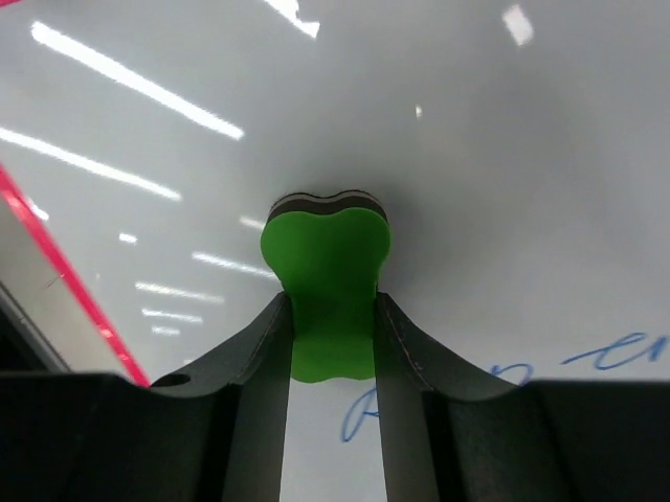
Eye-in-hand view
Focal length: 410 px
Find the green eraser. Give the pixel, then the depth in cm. x=327, y=246, 13.7 cm
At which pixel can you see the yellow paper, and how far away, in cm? The camera can't see the yellow paper from here.
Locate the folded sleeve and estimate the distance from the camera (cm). I can't find the folded sleeve in this picture.
